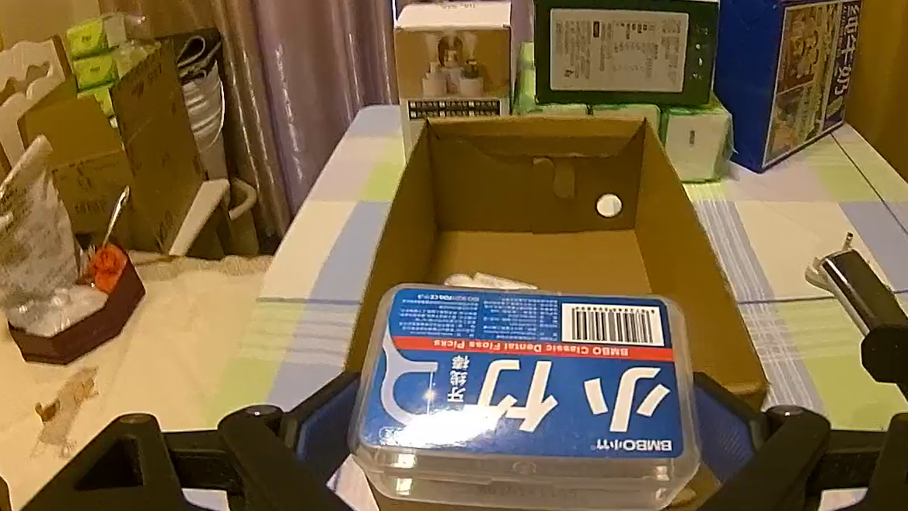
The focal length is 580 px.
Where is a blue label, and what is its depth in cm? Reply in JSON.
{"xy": [478, 372], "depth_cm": 13.6}
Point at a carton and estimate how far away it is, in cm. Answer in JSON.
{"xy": [150, 154], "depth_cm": 107.5}
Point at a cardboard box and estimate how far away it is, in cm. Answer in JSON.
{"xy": [789, 35], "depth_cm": 61.9}
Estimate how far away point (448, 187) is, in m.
0.576
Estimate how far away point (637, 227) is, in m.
0.587
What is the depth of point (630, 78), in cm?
62.4
